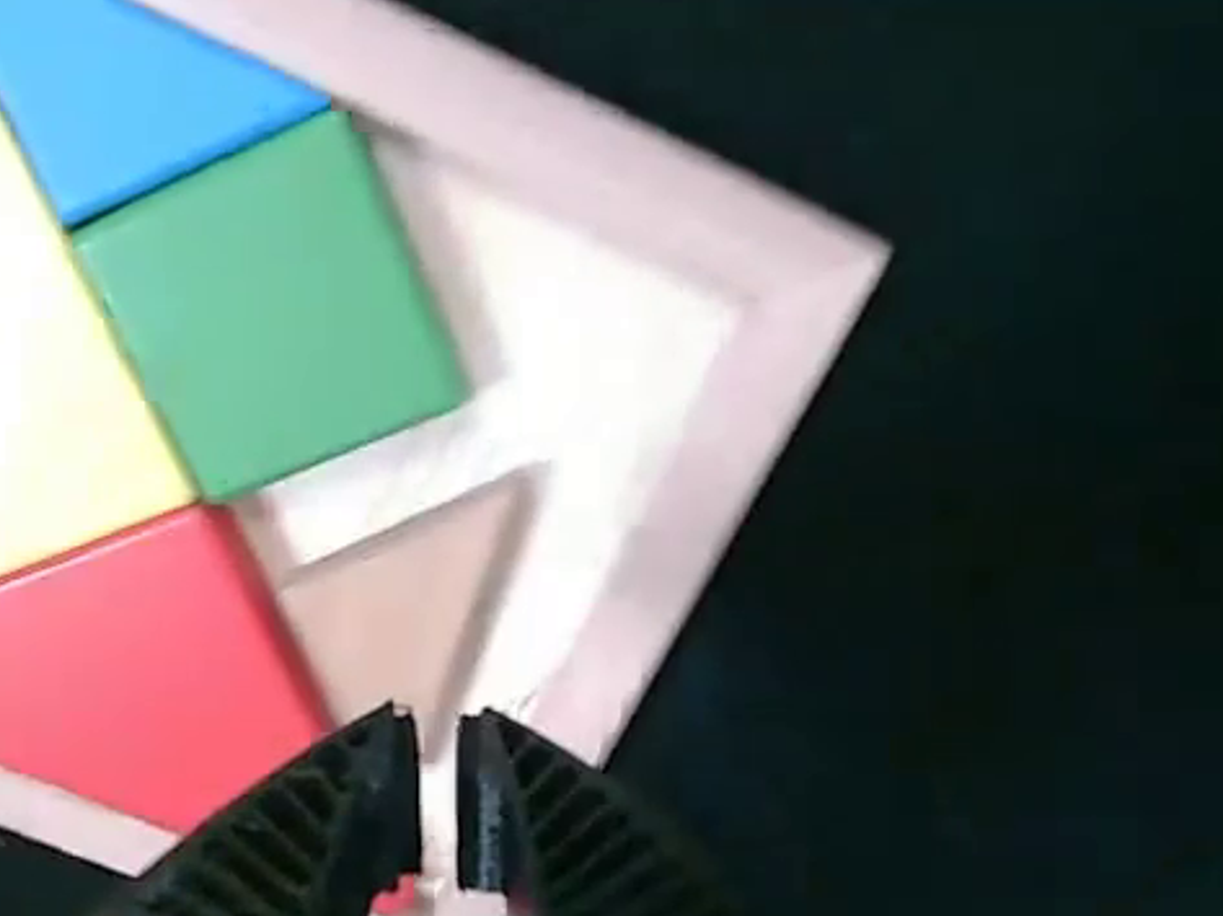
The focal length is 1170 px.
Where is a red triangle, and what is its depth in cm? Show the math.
Location: (81, 671)
Endpoints: (10, 580), (95, 802)
Size in the image = sqrt((95 - 10)^2 + (802 - 580)^2) = 238 px
Real size ≈ 3.5 cm
Distance from the camera = focal length * real size / size in the image = 1170 * 3.5 / 238 = 17.2 cm
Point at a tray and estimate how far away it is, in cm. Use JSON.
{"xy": [776, 298], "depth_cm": 13.8}
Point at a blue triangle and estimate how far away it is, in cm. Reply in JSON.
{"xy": [117, 94], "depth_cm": 13.0}
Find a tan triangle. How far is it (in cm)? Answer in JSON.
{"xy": [402, 596], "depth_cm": 15.9}
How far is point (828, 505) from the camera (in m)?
0.15
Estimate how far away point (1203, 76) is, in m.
0.13
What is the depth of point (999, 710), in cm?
16.4
